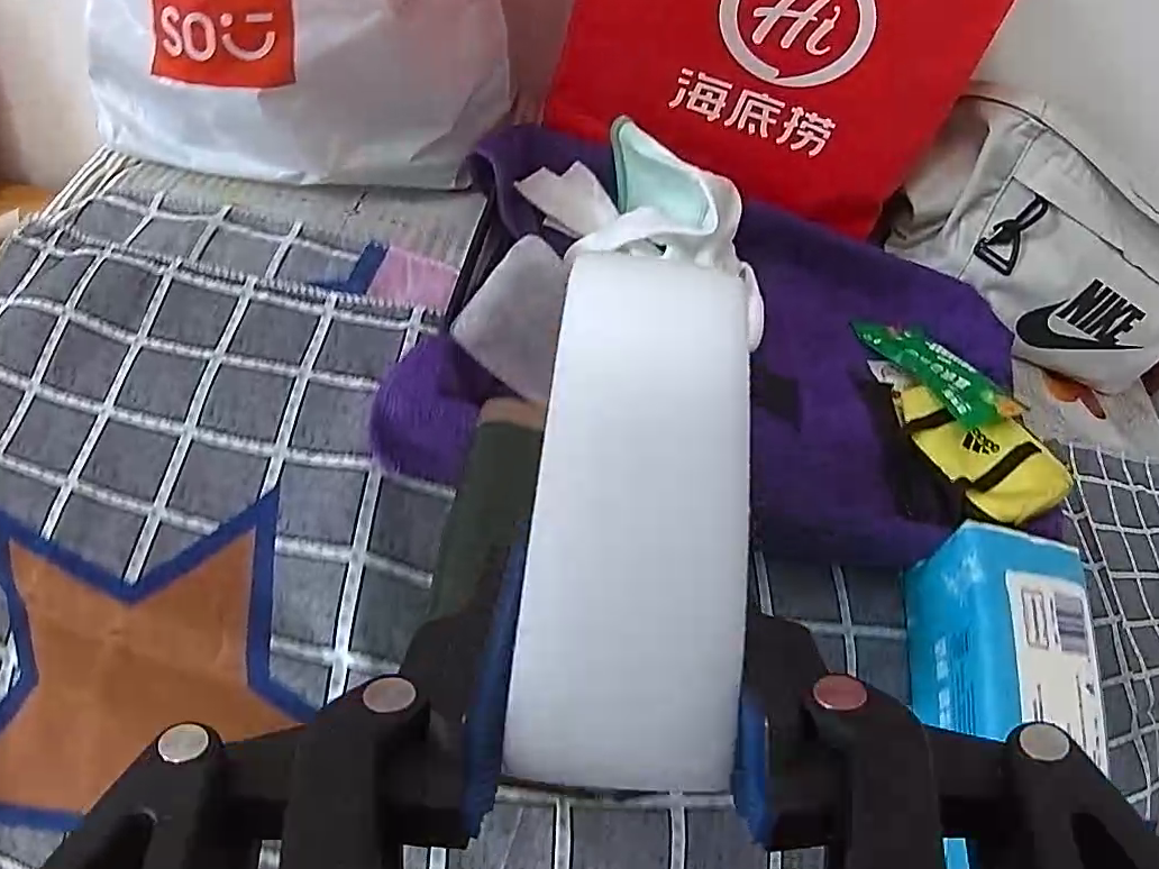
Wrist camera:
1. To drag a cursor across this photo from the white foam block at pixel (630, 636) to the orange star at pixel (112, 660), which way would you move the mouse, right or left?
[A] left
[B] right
[A] left
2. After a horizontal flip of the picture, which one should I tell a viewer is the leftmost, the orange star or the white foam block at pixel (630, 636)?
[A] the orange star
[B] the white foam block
[B] the white foam block
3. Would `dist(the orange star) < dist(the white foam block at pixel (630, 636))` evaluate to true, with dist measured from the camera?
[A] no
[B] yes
[A] no
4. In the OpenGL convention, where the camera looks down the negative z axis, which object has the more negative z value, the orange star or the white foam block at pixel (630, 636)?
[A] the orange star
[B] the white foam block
[A] the orange star
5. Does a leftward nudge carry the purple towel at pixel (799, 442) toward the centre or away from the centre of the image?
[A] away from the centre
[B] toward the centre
[B] toward the centre
